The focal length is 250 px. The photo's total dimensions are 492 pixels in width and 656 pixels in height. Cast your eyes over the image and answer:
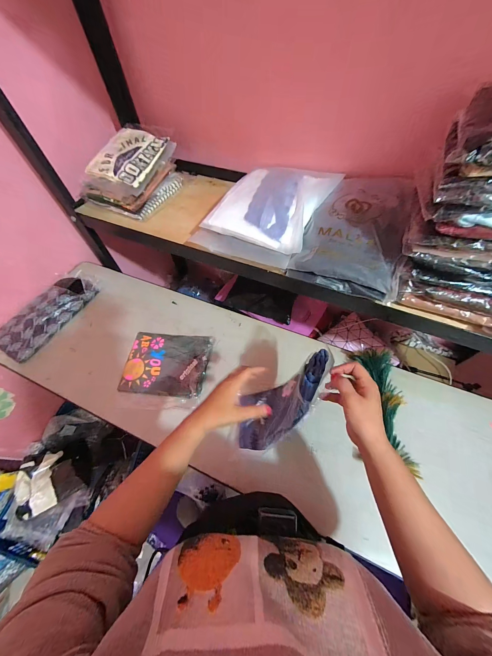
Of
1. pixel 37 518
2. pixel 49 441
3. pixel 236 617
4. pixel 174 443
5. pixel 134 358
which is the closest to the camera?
pixel 236 617

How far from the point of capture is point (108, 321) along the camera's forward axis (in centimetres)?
81.8

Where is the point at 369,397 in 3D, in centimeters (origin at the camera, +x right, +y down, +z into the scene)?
(18.4, 10.4, 37.3)

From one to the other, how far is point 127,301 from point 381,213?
31.14 inches

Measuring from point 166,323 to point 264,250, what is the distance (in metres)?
0.409

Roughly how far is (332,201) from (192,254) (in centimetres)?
89.1

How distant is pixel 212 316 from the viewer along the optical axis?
0.843m

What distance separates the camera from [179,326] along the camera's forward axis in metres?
0.838

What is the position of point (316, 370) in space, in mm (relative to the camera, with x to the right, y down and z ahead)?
(130, 79, 464)

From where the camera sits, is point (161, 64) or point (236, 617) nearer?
point (236, 617)

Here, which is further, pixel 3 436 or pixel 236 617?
pixel 3 436

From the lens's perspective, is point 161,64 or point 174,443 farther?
point 161,64

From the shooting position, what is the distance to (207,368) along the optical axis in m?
0.716

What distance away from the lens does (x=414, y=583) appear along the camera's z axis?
303 mm

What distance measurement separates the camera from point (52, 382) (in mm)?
720

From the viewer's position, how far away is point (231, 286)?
45.84 inches

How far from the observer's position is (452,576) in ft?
0.926

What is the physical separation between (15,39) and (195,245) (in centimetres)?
60.0

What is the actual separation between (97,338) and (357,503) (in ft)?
2.763

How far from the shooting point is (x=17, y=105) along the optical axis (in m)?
0.602

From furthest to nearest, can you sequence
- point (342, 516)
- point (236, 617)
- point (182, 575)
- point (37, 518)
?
point (37, 518) > point (342, 516) > point (182, 575) > point (236, 617)

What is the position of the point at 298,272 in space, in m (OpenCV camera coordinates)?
(0.133, -0.140, 0.630)

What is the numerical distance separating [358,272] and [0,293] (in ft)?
3.386
